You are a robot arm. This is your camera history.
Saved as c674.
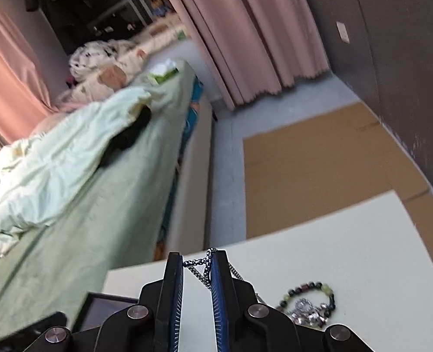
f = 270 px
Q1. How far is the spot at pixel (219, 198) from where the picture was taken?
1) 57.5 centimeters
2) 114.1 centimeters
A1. 2

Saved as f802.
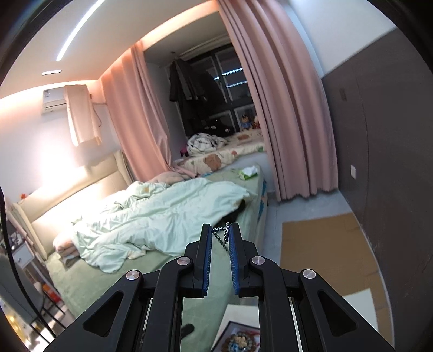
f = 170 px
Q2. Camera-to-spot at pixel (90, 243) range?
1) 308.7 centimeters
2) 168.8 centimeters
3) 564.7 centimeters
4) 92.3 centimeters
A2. 4

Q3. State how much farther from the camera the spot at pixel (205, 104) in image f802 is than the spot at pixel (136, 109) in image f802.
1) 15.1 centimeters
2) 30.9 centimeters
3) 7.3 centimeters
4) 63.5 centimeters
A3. 4

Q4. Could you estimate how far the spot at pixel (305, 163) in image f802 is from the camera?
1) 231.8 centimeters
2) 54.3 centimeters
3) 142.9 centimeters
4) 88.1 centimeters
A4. 3

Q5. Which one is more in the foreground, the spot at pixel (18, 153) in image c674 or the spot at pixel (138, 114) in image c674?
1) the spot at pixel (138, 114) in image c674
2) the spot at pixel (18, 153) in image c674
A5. 1

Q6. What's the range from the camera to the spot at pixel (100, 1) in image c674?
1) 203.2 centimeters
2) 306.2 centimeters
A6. 1

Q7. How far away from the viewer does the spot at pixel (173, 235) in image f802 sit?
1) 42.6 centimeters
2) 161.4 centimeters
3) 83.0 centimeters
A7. 3

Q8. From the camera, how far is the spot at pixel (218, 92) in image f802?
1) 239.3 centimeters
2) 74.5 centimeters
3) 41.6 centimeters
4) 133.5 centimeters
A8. 1

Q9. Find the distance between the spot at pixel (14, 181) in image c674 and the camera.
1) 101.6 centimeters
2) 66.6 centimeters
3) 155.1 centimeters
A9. 1

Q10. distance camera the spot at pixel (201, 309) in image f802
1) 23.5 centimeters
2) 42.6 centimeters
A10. 2

